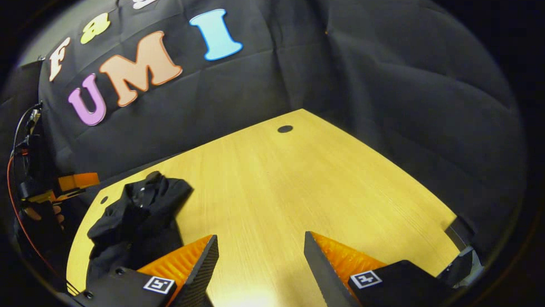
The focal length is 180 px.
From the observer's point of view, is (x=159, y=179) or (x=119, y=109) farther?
(x=119, y=109)

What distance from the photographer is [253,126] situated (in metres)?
0.739

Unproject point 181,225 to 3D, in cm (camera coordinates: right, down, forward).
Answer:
(-19.8, 17.4, 33.9)

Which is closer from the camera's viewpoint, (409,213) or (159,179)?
(409,213)

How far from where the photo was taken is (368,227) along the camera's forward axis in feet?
0.781

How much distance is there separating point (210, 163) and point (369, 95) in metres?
0.741

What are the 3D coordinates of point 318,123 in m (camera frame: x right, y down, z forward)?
(0.156, -0.116, 0.603)

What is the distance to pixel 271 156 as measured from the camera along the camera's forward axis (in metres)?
0.495

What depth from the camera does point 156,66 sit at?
0.611 metres

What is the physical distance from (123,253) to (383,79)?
1.071m

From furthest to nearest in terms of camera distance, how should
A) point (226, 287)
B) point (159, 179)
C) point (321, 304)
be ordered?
point (159, 179) → point (226, 287) → point (321, 304)

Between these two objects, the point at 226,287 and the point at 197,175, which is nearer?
the point at 226,287

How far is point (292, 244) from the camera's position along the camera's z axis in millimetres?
249

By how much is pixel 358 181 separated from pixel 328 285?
11.42 inches

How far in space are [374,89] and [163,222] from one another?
917mm

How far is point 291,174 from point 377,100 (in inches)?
24.11

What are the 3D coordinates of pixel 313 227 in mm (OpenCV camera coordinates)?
(69, 132, 268)

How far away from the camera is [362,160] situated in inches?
15.08

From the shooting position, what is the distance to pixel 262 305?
162mm

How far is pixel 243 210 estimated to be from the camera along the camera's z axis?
34.2 centimetres

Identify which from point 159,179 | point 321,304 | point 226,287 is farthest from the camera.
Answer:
point 159,179

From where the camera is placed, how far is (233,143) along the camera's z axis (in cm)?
63.7

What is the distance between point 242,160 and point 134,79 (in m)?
0.691
